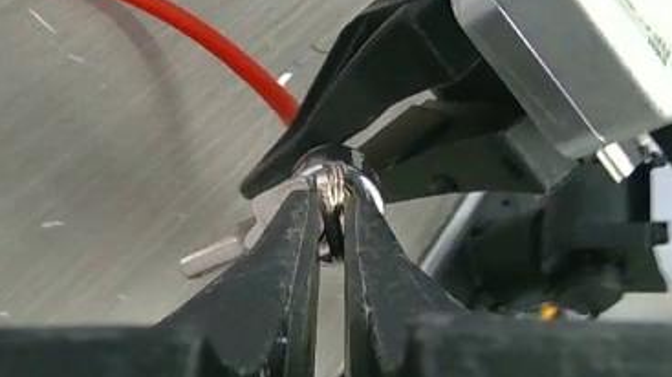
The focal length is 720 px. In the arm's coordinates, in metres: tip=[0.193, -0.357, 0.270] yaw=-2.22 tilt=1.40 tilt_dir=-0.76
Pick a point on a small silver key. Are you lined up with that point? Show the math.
Small silver key: at (334, 180)
Spot straight below the gripper: (33, 369)
Gap right in the picture ≈ 0.006 m
Gap up in the picture ≈ 0.011 m
Picture right, in the arm's axes = (cos(yaw), sin(yaw)) = (cos(-2.22), sin(-2.22)) = (-0.605, -0.797)
Picture up, in the arm's axes = (-sin(yaw), cos(yaw)) = (0.797, -0.605)
Move = gap right × picture right + gap up × picture up = 0.006 × (-0.605, -0.797) + 0.011 × (0.797, -0.605) = (0.005, -0.011) m
Goal = tip + move = (0.193, -0.357) + (0.005, -0.011) = (0.198, -0.368) m
Distance to move = √(0.005² + (-0.011)²) = 0.012 m
Lined up (within 0.02 m)? 0.012 < 0.02, so yes
